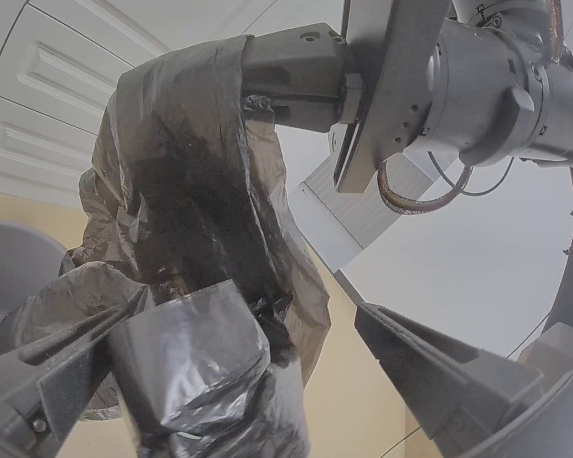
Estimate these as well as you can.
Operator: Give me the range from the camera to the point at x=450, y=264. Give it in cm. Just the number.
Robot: 185.7
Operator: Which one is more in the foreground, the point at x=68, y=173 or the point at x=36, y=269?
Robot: point at x=36, y=269
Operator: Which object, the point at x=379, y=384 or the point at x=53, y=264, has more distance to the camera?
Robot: point at x=379, y=384
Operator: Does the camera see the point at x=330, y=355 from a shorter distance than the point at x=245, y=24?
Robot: no
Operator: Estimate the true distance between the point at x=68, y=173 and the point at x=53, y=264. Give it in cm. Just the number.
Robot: 33.7
